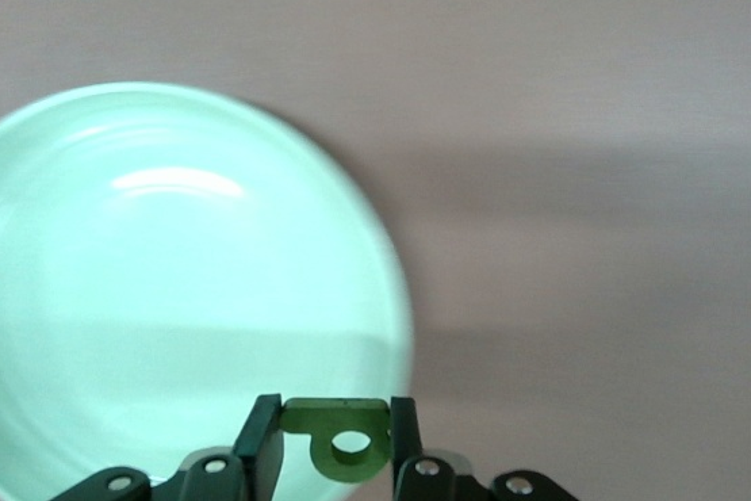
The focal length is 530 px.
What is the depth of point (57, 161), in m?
0.208
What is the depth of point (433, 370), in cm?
23.7
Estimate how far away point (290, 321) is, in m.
0.225
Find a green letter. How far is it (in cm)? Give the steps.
Position in the image: (315, 424)
Opposite edges: (335, 398), (335, 481)
Size in the image = 481 − 398 = 83 px
Real size ≈ 2.5 cm
Depth = focal length × real size ÷ size in the image = 530 × 2.5 ÷ 83 = 16.0 cm
